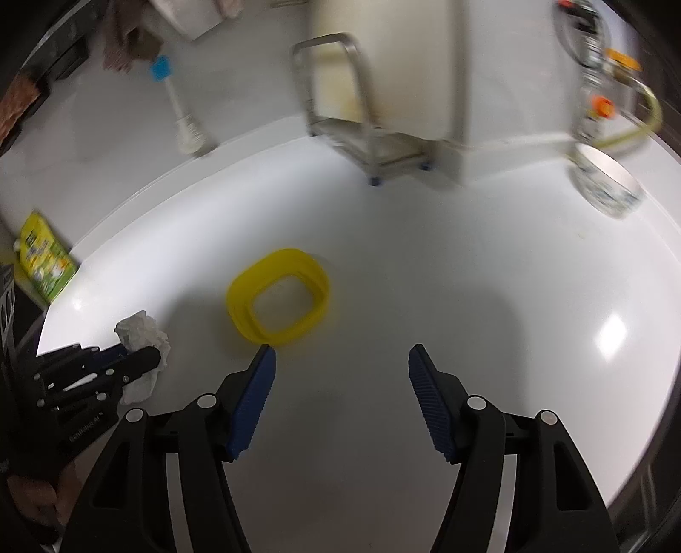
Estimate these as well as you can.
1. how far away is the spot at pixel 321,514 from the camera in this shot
approx. 0.11 metres
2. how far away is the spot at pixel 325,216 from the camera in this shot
approx. 0.25 metres
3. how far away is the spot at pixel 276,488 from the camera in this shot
approx. 0.12 metres
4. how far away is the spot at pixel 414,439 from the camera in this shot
approx. 0.13 metres
